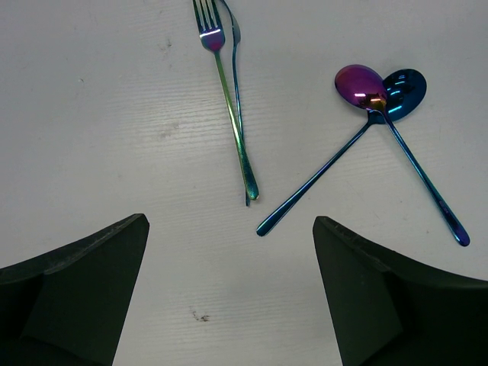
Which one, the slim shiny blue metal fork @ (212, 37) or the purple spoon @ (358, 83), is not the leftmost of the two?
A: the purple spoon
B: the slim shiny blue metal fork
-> A: the purple spoon
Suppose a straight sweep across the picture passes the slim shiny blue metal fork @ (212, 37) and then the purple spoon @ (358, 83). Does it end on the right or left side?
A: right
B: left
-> A: right
